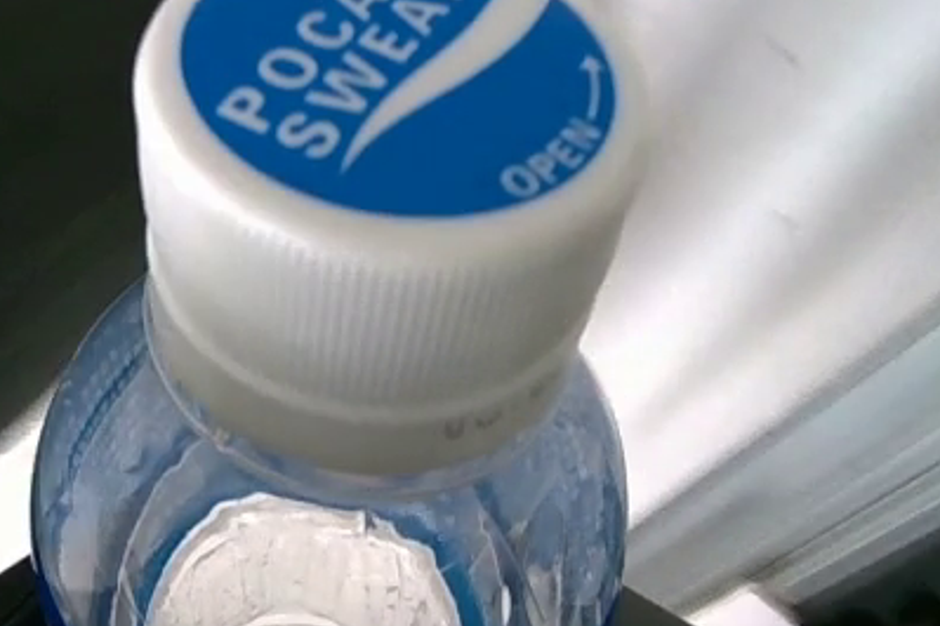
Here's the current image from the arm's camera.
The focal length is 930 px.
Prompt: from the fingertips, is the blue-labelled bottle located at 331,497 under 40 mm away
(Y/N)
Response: N.

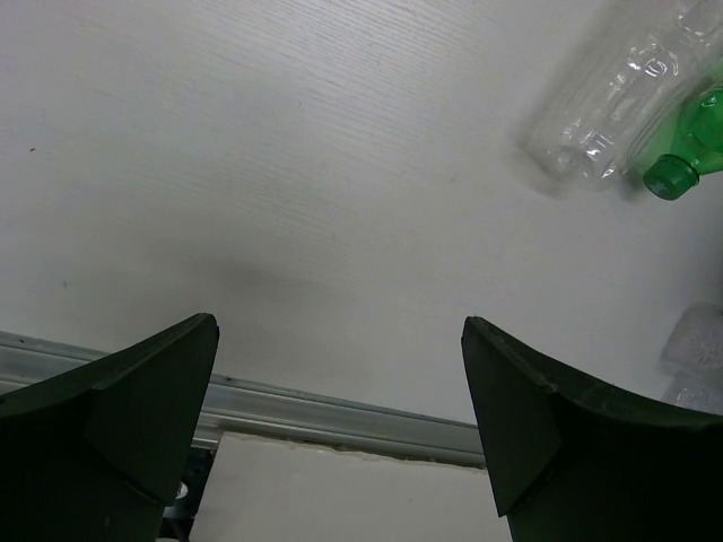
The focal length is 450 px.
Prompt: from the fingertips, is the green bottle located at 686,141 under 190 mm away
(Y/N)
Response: N.

